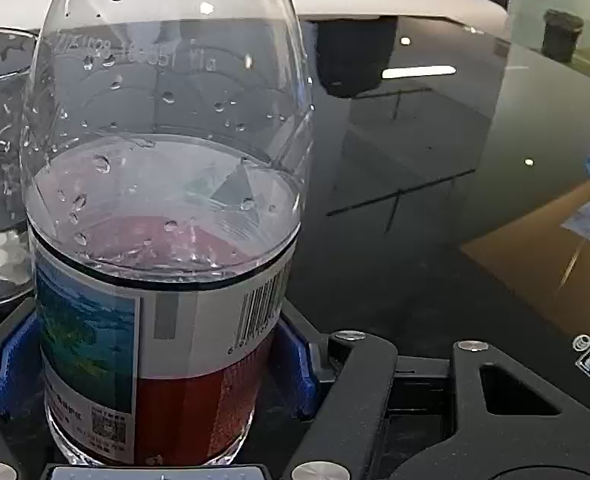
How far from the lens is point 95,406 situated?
11.4 centimetres

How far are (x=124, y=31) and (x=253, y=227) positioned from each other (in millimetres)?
41

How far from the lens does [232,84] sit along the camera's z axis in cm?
9.0

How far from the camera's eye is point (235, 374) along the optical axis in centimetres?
11.8

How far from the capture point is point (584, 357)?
259 mm

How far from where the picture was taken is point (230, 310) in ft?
0.348

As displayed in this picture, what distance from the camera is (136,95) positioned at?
87 millimetres

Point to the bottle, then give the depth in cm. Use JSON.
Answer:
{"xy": [164, 131], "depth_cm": 8.9}

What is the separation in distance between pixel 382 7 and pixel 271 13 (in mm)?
1436

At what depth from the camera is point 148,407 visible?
4.45 inches

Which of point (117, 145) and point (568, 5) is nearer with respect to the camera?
point (117, 145)

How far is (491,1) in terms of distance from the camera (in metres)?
1.777

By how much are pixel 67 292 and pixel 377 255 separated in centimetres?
22.2

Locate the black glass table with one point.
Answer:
(447, 191)

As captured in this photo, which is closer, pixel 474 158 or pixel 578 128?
pixel 474 158

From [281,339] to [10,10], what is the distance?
94.3cm

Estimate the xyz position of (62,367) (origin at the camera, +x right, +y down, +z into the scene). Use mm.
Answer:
(-49, 28, 113)

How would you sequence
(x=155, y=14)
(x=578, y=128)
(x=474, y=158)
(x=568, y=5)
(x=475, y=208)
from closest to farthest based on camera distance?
(x=155, y=14), (x=475, y=208), (x=474, y=158), (x=578, y=128), (x=568, y=5)

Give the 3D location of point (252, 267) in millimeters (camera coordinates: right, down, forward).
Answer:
(-8, 5, 104)
